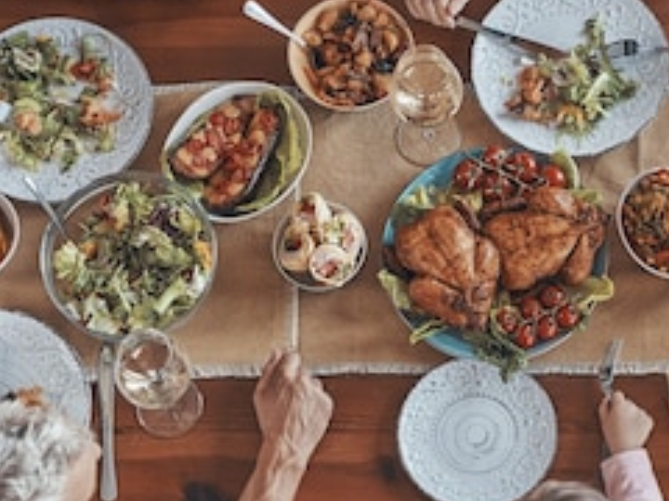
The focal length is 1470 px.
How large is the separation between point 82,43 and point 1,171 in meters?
0.22

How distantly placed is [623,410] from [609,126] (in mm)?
413

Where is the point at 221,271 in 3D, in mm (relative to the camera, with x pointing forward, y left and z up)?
(2085, 155, -29)

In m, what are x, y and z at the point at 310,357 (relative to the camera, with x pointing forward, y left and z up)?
(2.03, 0.03, -0.15)

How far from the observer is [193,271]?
204 centimetres

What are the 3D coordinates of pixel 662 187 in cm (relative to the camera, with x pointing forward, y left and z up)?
(199, -45, 9)

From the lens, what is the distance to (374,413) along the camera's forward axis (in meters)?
2.01

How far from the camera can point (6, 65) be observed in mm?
2175

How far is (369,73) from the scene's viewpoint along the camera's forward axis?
6.94 feet

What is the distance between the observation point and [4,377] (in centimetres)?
205

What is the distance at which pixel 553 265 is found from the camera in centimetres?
195

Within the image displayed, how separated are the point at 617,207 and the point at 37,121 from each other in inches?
32.4

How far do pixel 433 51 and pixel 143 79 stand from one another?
1.38 ft

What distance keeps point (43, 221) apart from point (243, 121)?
315 millimetres

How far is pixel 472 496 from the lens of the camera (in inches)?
77.3

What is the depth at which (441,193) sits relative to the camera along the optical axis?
2.04 m

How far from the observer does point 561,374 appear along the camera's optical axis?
6.53 feet

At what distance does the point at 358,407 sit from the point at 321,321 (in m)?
0.13
